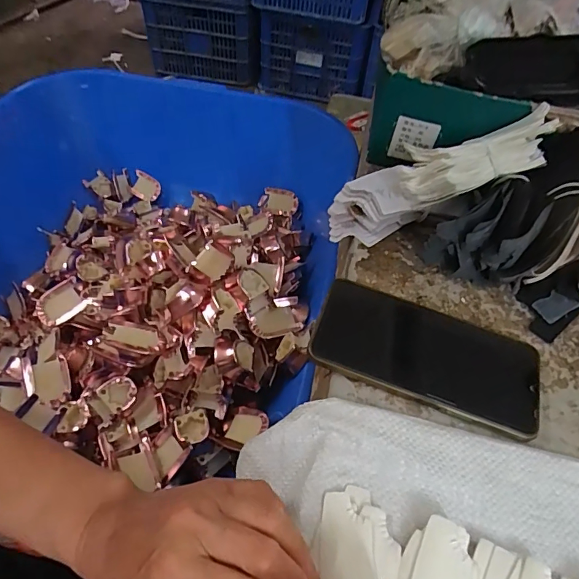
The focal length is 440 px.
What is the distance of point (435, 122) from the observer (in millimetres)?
417

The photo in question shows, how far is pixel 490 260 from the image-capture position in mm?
349

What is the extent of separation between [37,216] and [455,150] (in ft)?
1.905

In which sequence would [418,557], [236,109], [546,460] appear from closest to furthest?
[418,557]
[546,460]
[236,109]

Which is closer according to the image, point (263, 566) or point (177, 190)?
point (263, 566)

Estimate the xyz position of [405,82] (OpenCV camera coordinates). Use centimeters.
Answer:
(10.5, -18.7, 40.2)

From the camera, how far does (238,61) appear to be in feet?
6.177

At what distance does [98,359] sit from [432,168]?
37.3cm

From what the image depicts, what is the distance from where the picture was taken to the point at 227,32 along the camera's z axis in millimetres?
1773

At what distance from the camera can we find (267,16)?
1696 mm

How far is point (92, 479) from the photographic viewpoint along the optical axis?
10.36 inches

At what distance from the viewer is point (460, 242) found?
1.160ft

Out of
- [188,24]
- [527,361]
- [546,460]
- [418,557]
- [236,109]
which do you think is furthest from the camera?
[188,24]

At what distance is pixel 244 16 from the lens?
5.621ft

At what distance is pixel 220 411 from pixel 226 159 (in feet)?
1.647

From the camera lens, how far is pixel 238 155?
2.514 feet

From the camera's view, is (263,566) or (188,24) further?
(188,24)

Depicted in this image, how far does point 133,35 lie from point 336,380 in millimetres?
2075

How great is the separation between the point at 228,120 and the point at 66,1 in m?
1.946

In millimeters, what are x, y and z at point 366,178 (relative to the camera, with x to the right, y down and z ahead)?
(70, -101, 405)

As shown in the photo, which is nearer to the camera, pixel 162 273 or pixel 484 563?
pixel 484 563

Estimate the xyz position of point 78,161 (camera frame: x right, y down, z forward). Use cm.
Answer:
(-34.5, -20.8, 72.6)
